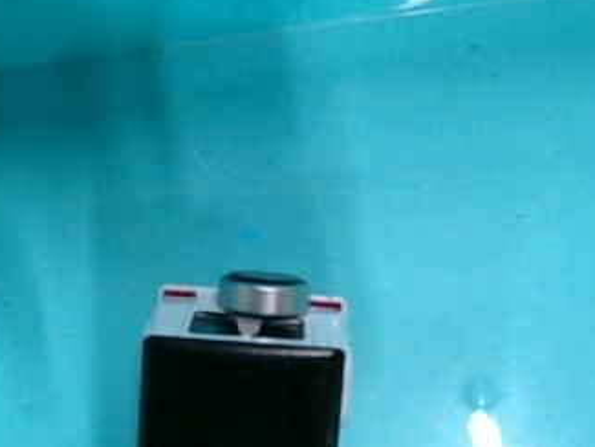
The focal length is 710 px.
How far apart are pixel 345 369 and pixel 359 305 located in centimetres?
6.1

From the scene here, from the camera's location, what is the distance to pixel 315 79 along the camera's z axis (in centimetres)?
19.3

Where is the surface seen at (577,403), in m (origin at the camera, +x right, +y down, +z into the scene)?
(0.079, 0.051, 0.195)

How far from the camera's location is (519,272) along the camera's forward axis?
0.628 feet

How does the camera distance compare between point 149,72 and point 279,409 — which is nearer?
point 279,409

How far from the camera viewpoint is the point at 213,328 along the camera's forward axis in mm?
135

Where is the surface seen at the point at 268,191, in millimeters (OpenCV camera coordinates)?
(-8, -8, 192)

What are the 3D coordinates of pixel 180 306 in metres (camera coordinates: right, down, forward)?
(-0.024, 0.017, 0.143)

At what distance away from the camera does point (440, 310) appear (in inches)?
7.55

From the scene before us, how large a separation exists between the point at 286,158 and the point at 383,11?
0.046 metres

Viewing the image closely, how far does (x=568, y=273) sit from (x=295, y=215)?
0.076 meters

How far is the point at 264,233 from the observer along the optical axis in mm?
192

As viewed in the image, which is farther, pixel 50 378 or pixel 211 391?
pixel 50 378

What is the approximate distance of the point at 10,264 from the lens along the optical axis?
0.626 ft

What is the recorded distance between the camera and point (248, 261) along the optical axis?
192 millimetres

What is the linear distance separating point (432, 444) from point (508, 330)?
1.51 inches

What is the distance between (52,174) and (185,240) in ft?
0.131

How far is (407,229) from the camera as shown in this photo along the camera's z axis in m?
0.191

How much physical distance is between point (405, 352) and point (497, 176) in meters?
0.054

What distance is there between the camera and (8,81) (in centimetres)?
19.1

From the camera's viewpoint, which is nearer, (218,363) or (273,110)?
(218,363)
